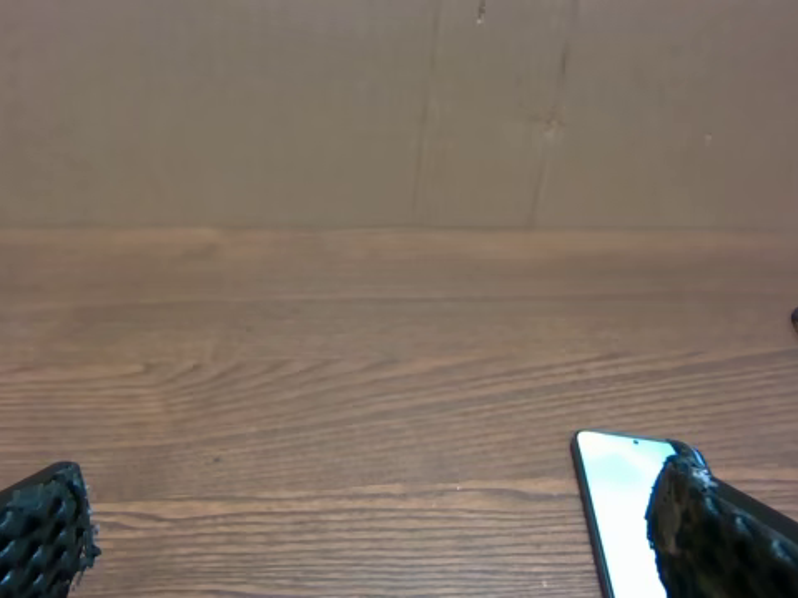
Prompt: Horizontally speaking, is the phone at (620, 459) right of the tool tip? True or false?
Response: True.

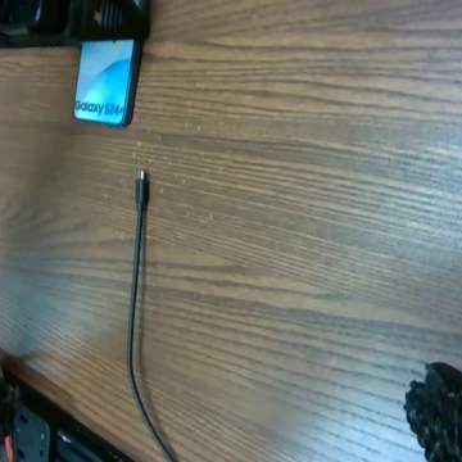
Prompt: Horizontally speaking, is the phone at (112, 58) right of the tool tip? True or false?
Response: False.

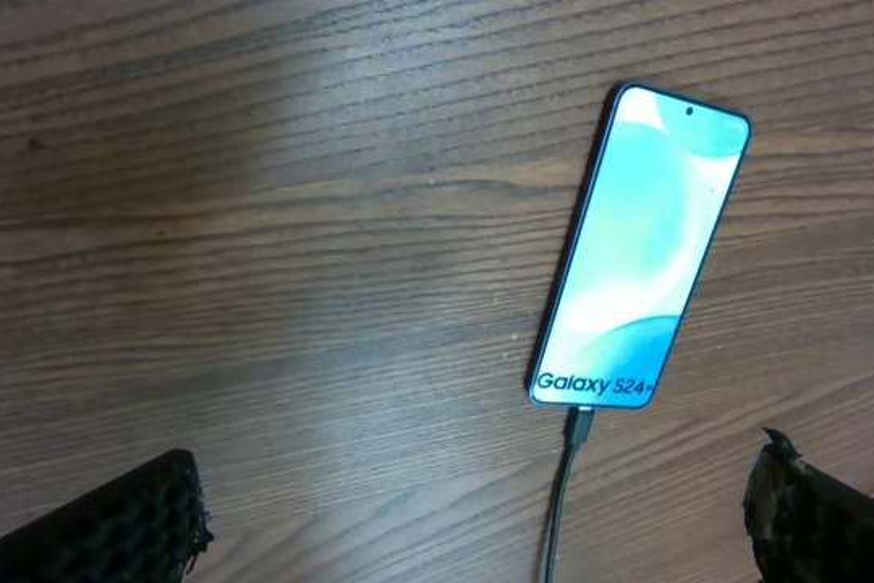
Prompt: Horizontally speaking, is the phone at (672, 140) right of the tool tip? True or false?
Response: True.

